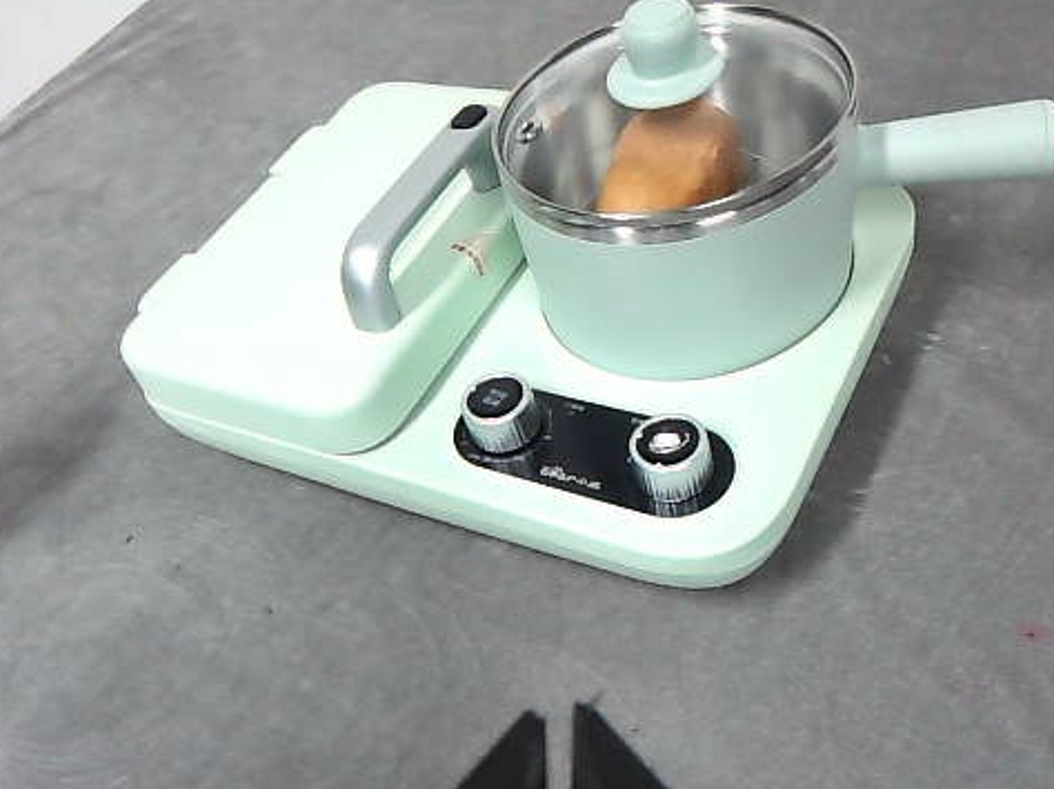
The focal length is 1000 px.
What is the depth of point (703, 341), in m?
0.440
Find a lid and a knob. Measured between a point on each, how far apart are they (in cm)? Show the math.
Lid: pixel (770, 67), depth: about 45.7 cm
Knob: pixel (672, 456), depth: about 40.9 cm
Offset in the image plane: about 18.6 cm
Depth offset = 45.7 - 40.9 = 4.8 cm
Total distance = sqrt(offset in the image plane^2 + depth offset^2) = sqrt(18.6^2 + 4.8^2) = 19.2 cm
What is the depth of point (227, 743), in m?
0.457
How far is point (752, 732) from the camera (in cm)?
40.6
